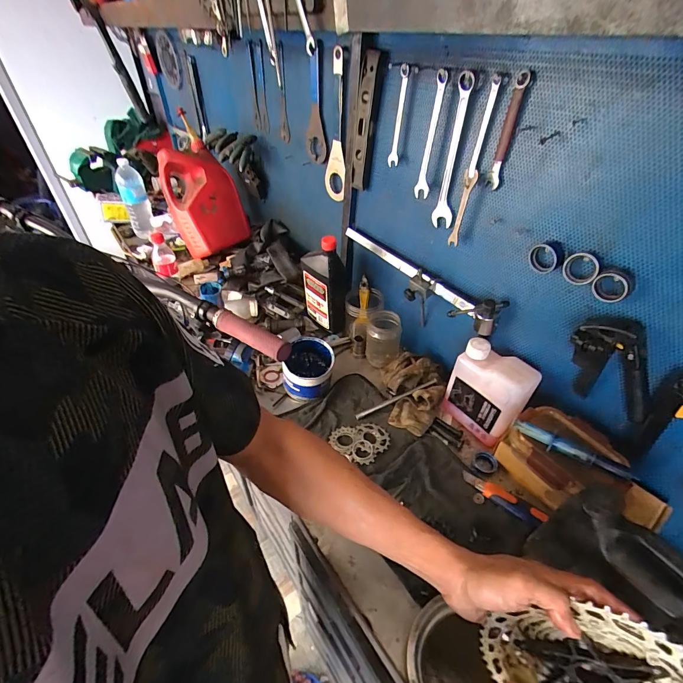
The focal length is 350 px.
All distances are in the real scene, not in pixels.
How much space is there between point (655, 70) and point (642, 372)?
326mm

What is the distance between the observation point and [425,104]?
20.83 inches

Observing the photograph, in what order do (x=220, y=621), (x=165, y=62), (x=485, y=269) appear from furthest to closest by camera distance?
(x=165, y=62), (x=485, y=269), (x=220, y=621)

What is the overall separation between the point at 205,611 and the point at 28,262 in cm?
27.0

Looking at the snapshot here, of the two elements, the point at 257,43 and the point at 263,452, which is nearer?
the point at 263,452

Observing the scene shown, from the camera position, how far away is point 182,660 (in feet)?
0.821

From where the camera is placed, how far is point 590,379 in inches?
19.99

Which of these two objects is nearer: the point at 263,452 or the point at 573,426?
the point at 263,452

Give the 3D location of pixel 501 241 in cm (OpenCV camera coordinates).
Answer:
(24.6, -15.4, 53.6)

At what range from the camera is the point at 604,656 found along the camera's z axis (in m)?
0.326

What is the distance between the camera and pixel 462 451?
2.079ft

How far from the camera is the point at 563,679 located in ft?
1.161

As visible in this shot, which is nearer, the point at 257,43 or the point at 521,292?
the point at 521,292

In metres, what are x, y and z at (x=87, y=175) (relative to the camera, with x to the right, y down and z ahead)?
(-0.977, -0.638, 1.340)

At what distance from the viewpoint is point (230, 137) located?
1.014 meters

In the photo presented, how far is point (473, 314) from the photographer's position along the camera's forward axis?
0.582m

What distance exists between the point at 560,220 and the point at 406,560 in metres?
0.463

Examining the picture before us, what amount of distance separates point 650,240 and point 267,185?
0.942 meters

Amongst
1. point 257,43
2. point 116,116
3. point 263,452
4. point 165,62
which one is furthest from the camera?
point 116,116

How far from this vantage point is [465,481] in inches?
23.11

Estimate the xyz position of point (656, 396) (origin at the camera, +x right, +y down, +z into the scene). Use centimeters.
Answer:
(40.0, 6.9, 44.1)

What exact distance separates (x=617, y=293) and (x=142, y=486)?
1.726 feet

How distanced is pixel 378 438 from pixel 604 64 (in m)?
0.591
